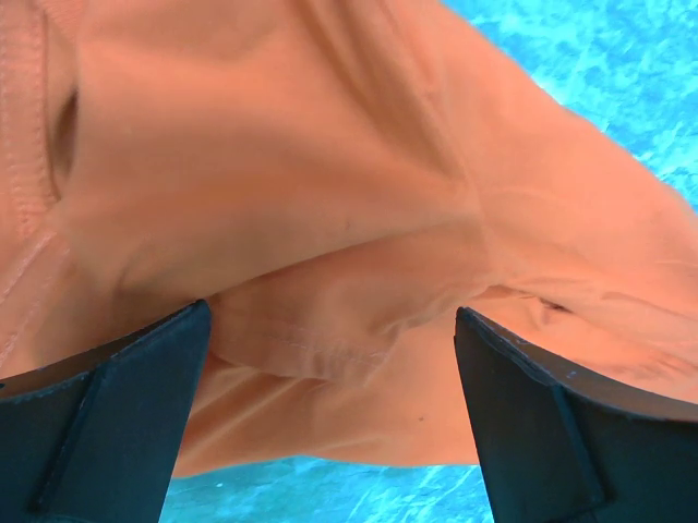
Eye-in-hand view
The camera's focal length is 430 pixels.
the spot at pixel (350,381) vs the spot at pixel (104,114) nearer: The spot at pixel (104,114)
the spot at pixel (364,490) depth from viewpoint: 0.242 m
the spot at pixel (229,418) camera depth: 0.174 m
the spot at pixel (565,37) observed depth: 0.189 m
the spot at pixel (381,19) compared to the spot at pixel (456,270), nearer: The spot at pixel (381,19)
est. distance the spot at pixel (381,19) to the spot at pixel (565,37): 0.103 m
